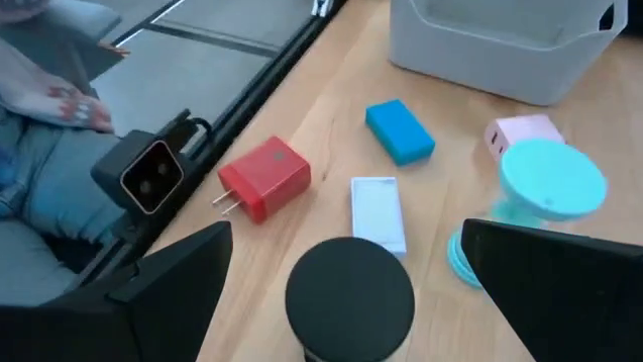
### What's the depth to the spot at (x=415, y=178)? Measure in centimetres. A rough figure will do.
27 cm

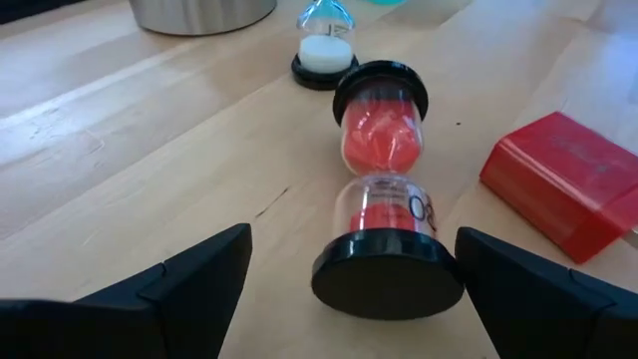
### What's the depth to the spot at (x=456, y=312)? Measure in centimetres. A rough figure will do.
12 cm

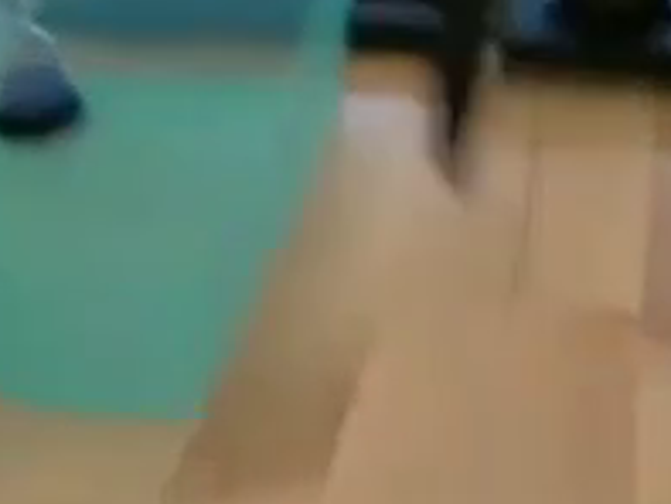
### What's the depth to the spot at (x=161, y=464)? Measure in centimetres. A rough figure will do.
35 cm

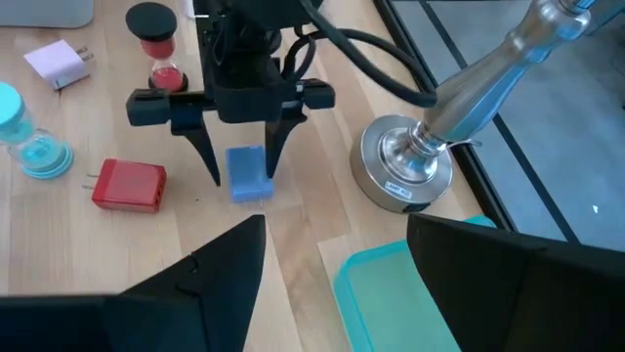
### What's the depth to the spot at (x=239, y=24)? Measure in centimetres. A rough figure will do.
23 cm

